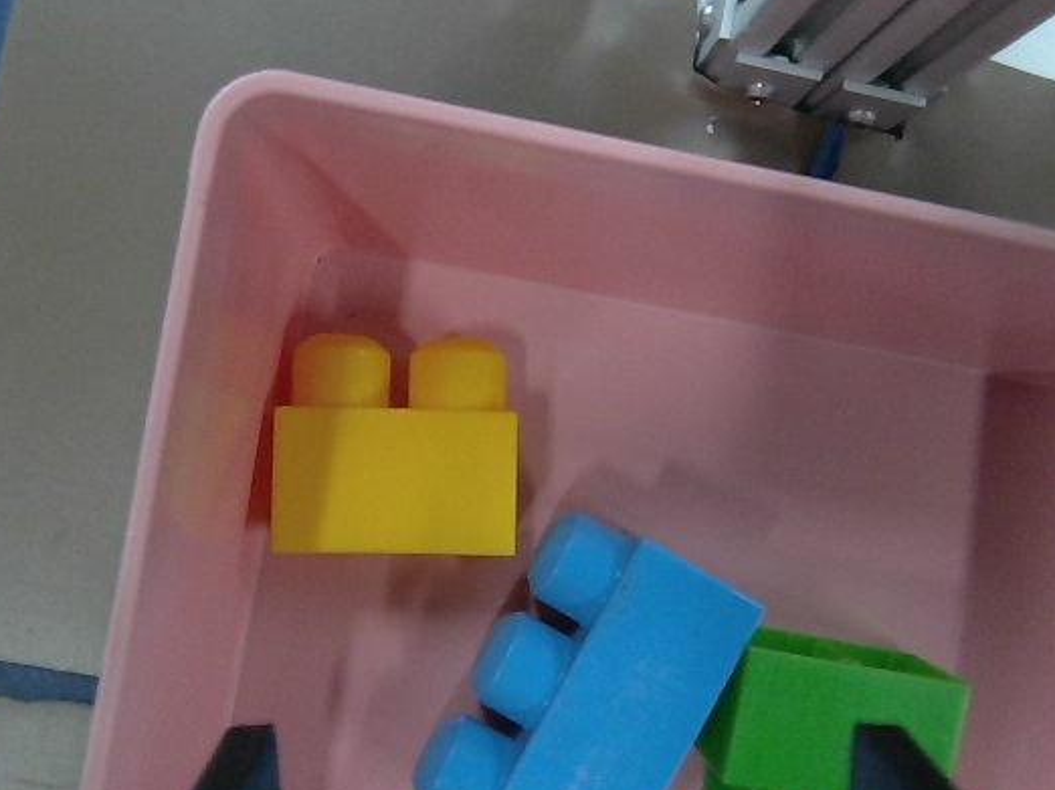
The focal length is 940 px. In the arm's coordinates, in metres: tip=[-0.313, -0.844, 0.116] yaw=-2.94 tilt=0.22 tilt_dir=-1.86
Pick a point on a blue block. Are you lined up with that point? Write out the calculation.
Blue block: at (611, 700)
Going straight down, the gripper lands at: (513, 647)
Error right in the picture ≈ 0.025 m
Error up in the picture ≈ -0.013 m
Picture right, in the arm's axes = (cos(yaw), sin(yaw)) = (cos(-2.94), sin(-2.94)) = (-0.980, -0.200)
Picture up, in the arm's axes = (-sin(yaw), cos(yaw)) = (0.200, -0.980)
Move = error right × picture right + error up × picture up = 0.025 × (-0.980, -0.200) + (-0.013) × (0.200, -0.980) = (-0.027, 0.008) m
New position = tip + move = (-0.313, -0.844) + (-0.027, 0.008) = (-0.340, -0.836) m
Distance to move = √((-0.027)² + 0.008²) = 0.028 m
Lined up (within 0.02 m)? 0.028 ≥ 0.02, so no
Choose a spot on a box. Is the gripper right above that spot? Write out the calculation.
Box: at (859, 399)
Going straight down, the gripper lands at: (513, 647)
Error right in the picture ≈ 0.111 m
Error up in the picture ≈ 0.067 m
Picture right, in the arm's axes = (cos(yaw), sin(yaw)) = (cos(-2.94), sin(-2.94)) = (-0.980, -0.200)
Picture up, in the arm's axes = (-sin(yaw), cos(yaw)) = (0.200, -0.980)
Move = error right × picture right + error up × picture up = 0.111 × (-0.980, -0.200) + 0.067 × (0.200, -0.980) = (-0.095, -0.088) m
New position = tip + move = (-0.313, -0.844) + (-0.095, -0.088) = (-0.408, -0.932) m
Distance to move = √((-0.095)² + (-0.088)²) = 0.129 m
Lined up (within 0.02 m)? 0.129 ≥ 0.02, so no
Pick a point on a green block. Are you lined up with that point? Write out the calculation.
Green block: at (779, 732)
Going straight down, the gripper lands at: (513, 647)
Error right in the picture ≈ 0.069 m
Error up in the picture ≈ -0.023 m
Picture right, in the arm's axes = (cos(yaw), sin(yaw)) = (cos(-2.94), sin(-2.94)) = (-0.980, -0.200)
Picture up, in the arm's axes = (-sin(yaw), cos(yaw)) = (0.200, -0.980)
Move = error right × picture right + error up × picture up = 0.069 × (-0.980, -0.200) + (-0.023) × (0.200, -0.980) = (-0.072, 0.009) m
New position = tip + move = (-0.313, -0.844) + (-0.072, 0.009) = (-0.385, -0.835) m
Distance to move = √((-0.072)² + 0.009²) = 0.073 m
Lined up (within 0.02 m)? 0.073 ≥ 0.02, so no
